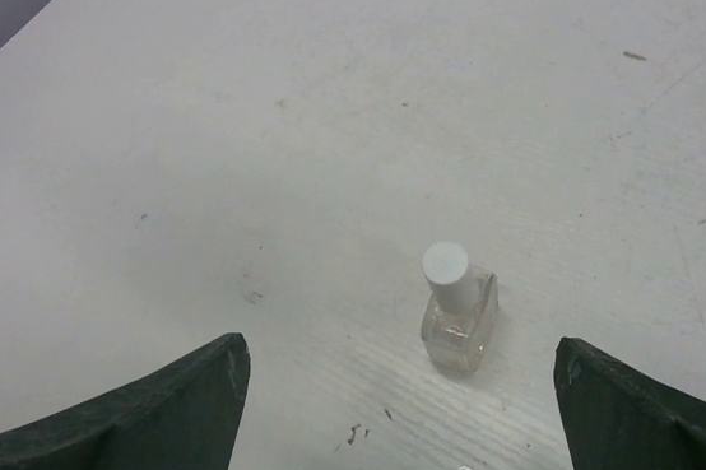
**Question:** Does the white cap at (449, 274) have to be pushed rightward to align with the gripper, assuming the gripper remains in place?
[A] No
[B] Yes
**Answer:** A

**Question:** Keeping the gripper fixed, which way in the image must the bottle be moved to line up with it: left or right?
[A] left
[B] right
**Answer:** A

